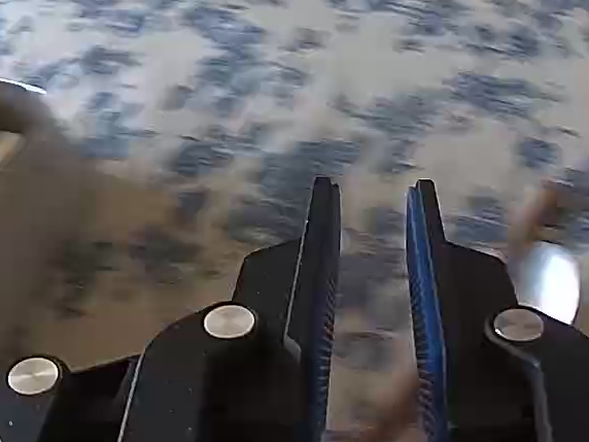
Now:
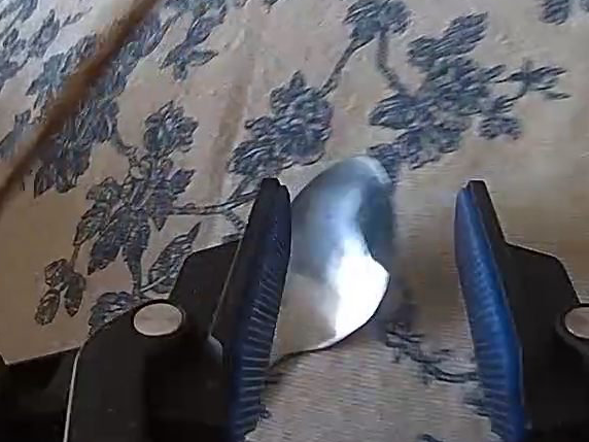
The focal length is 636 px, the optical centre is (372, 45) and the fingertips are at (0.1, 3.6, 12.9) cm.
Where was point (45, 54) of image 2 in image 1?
[256, 150]
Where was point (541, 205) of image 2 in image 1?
out of view
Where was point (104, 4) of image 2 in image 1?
[310, 117]
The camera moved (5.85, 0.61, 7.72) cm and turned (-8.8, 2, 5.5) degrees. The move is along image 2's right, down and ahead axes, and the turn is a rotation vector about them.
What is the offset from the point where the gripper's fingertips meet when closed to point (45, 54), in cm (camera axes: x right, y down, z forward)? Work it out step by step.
Match in image 1: (256, 150)
Lens distortion: too large to triangulate
Depth ≈ 20.7 cm
Right of the camera ≈ -11.7 cm
Down from the camera ≈ 0.3 cm
From the fingertips = (right, down, depth) - fingertips = (-11.7, 0.3, 20.7) - (0.1, 3.6, 12.9) = (-11.8, -3.3, 7.8) cm
Between the fingers? no
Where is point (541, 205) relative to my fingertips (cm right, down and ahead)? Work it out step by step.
Match in image 1: out of view, so can't triangulate
Depth ≈ 13.2 cm
Right of the camera ≈ 3.7 cm
Down from the camera ≈ 3.5 cm
From the fingertips = (right, down, depth) - fingertips = (3.7, 3.5, 13.2) - (0.1, 3.6, 12.9) = (3.6, -0.1, 0.3) cm
Between the fingers? maybe
